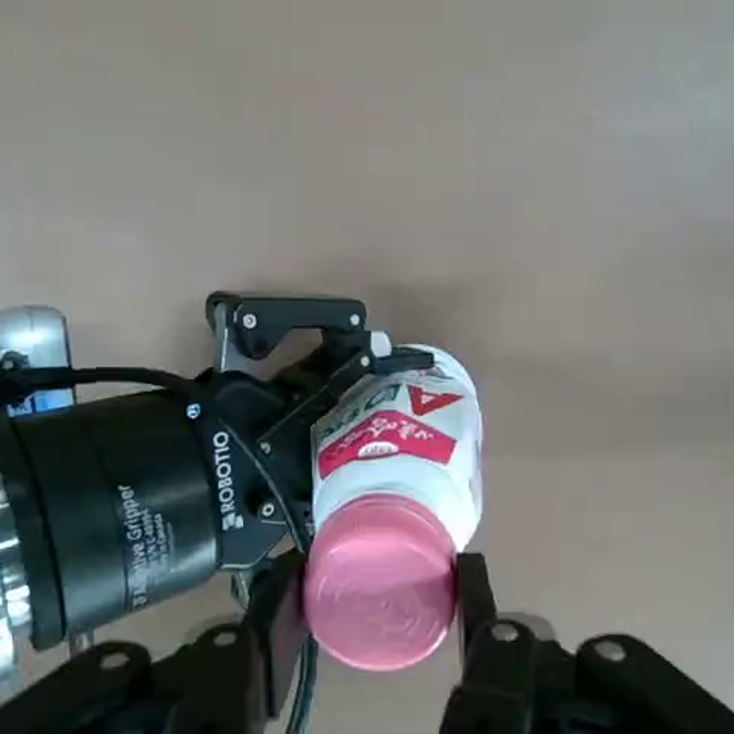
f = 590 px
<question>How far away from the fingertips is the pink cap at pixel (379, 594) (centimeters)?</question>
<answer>about 1.4 centimeters</answer>
